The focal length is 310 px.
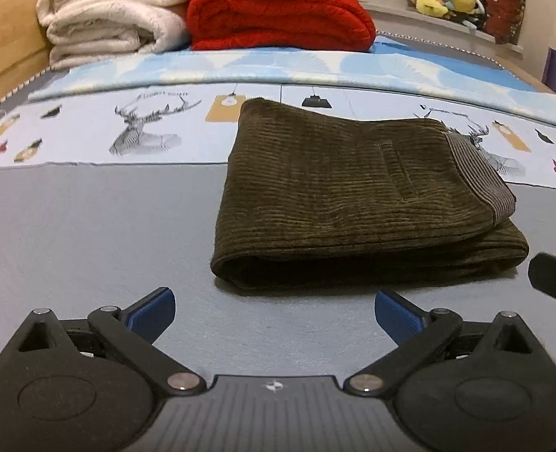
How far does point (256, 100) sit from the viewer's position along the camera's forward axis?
1.297 feet

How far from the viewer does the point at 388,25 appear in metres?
1.18

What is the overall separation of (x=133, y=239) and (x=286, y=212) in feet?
0.58

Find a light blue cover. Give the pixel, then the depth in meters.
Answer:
[285, 70], 0.701 meters

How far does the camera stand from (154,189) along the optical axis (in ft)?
1.24

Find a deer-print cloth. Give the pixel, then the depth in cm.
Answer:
[139, 133], 48.2 cm

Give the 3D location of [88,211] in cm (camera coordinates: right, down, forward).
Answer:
(-24.4, -1.7, 34.7)

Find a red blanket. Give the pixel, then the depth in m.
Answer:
(281,11), 0.753 m

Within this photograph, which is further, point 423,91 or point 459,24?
point 459,24

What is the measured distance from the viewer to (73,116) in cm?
55.3

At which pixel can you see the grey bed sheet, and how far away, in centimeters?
(77, 238), 31.4 centimeters

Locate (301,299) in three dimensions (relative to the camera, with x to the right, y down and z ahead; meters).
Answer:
(0.021, 0.066, 0.272)

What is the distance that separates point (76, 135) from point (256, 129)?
39.5cm

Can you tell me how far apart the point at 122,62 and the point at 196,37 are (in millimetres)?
251

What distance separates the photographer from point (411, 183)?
30.7 cm

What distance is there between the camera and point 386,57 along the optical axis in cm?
80.9

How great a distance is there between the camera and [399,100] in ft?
2.02

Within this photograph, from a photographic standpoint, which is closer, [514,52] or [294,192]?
[294,192]

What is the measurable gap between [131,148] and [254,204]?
0.946 feet

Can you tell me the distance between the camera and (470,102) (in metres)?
0.66

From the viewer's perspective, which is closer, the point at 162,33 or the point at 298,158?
the point at 298,158
